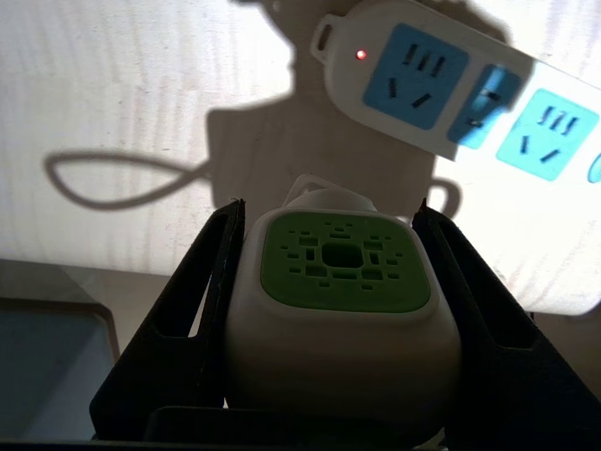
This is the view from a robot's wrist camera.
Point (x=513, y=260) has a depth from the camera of 10 inches.
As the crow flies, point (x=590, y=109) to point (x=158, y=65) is 8 inches.
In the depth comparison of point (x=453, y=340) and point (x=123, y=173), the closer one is point (x=453, y=340).
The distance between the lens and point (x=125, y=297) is 47 inches.
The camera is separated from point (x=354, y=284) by 3 inches.
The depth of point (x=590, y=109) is 7 inches.
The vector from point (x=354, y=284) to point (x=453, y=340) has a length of 1 inch.
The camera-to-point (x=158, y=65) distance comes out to 8 inches.
